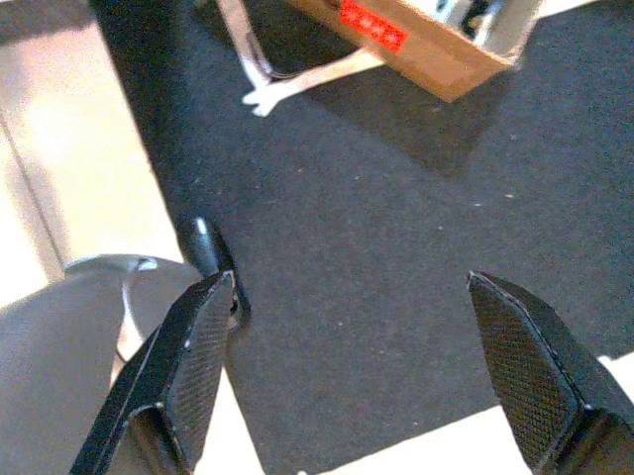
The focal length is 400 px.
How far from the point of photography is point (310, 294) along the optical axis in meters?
0.631

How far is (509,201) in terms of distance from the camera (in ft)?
2.162

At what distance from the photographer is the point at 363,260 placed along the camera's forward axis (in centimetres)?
63.9

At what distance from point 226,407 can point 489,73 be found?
612mm

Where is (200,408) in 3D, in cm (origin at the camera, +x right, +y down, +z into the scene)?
(-2.4, 3.7, 8.2)

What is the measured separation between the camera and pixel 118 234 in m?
0.607

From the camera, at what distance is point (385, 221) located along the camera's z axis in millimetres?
636

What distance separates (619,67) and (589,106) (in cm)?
8.2

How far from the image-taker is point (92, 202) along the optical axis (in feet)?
1.974

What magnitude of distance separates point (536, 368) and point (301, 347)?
0.582m

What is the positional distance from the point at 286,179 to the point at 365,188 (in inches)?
4.86

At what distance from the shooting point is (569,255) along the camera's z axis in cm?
68.5

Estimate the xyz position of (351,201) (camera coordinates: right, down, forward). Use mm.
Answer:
(56, -49, 625)

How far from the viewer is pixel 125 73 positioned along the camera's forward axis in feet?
1.912

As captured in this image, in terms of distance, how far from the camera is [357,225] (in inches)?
24.82

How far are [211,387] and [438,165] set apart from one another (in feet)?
1.992

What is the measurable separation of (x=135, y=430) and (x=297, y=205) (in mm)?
556

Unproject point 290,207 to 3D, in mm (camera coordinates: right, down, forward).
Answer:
(-39, -39, 614)
